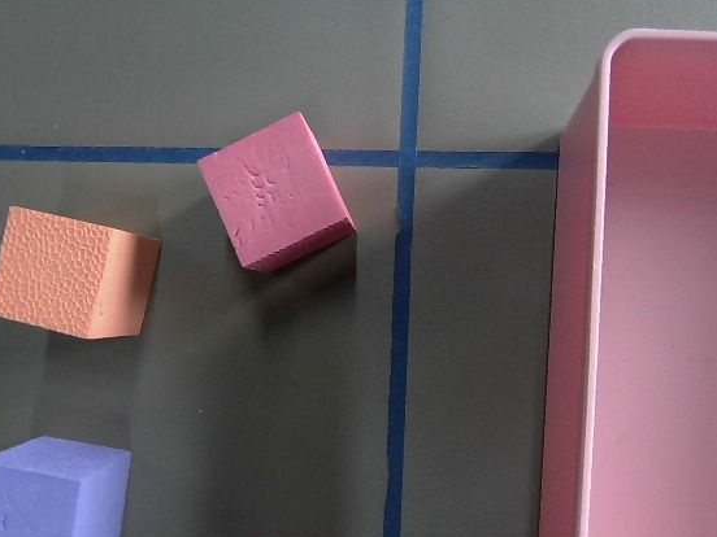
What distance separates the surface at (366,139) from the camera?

Roughly 36 centimetres.

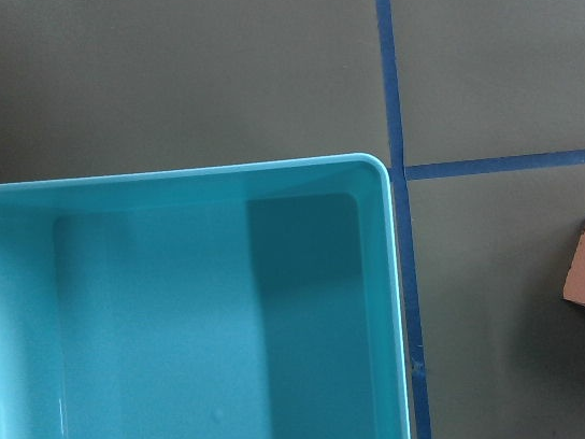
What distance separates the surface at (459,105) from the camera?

Roughly 35 centimetres.

